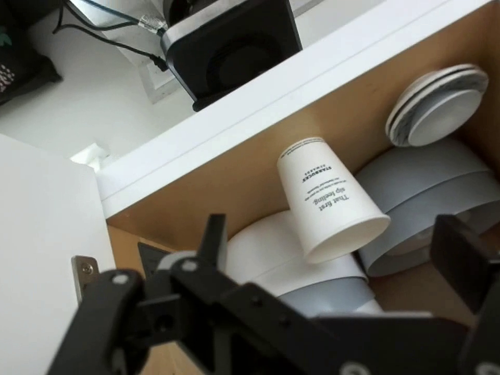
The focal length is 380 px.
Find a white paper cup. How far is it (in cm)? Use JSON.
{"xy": [332, 202], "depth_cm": 31.9}
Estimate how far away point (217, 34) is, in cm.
49.4
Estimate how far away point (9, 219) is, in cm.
24.5
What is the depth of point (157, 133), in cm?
85.4
